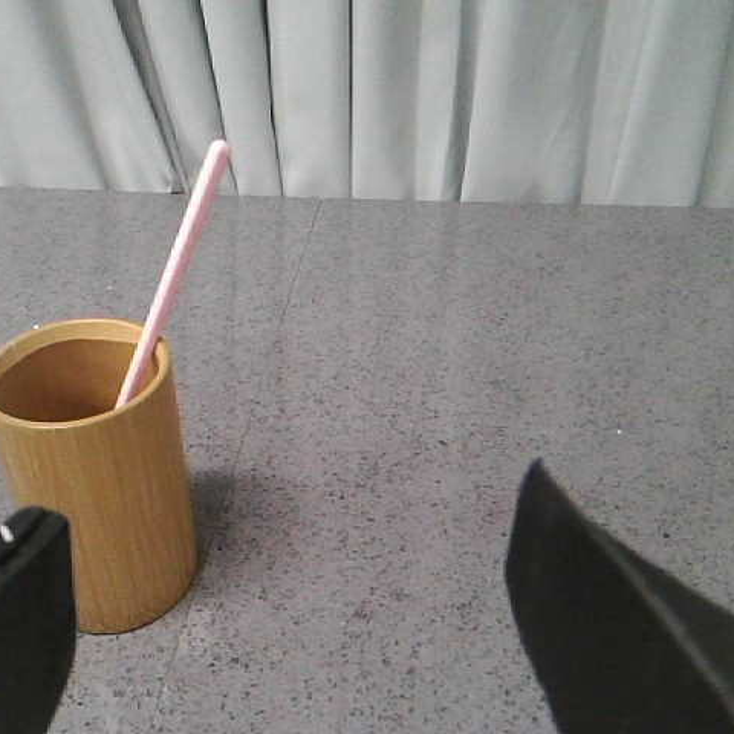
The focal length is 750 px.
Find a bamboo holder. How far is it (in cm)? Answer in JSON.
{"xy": [100, 465], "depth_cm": 30.6}
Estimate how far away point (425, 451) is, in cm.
45.9
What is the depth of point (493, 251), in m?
0.660
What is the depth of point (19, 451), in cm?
30.4
